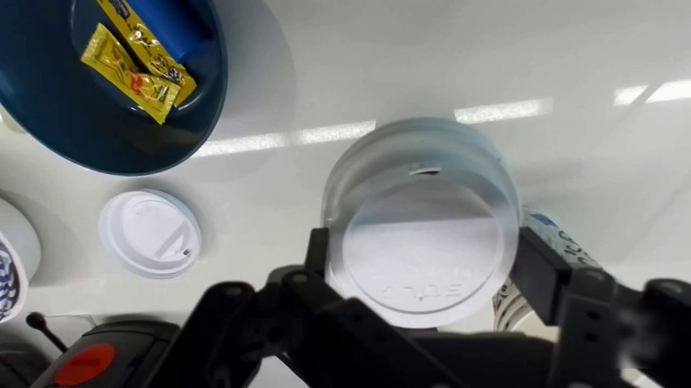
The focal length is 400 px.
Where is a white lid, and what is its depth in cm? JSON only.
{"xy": [149, 232], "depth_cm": 38.2}
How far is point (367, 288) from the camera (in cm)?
15.9
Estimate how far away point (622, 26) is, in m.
0.273
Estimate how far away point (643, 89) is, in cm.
28.8
